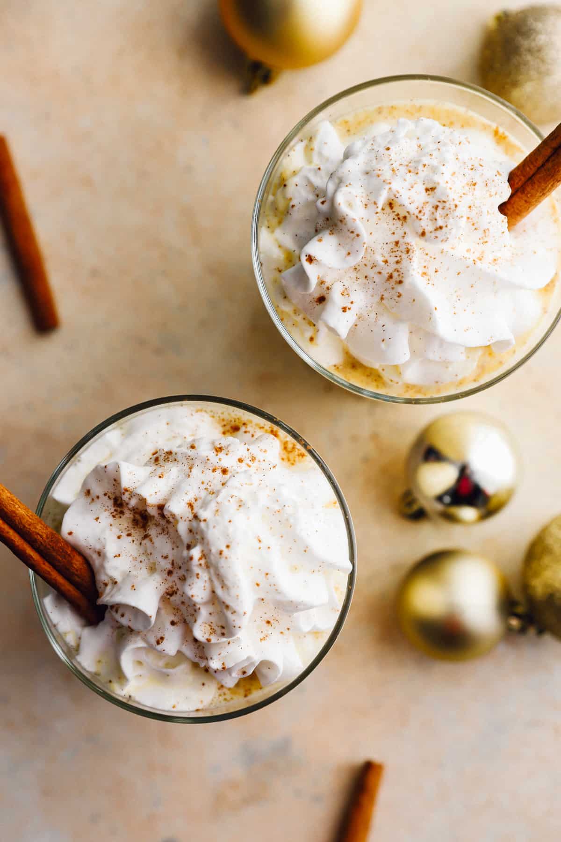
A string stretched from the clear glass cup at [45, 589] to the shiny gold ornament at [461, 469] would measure 13 cm.
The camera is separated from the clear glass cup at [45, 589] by 32 cm.
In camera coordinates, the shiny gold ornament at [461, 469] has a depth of 34 cm.
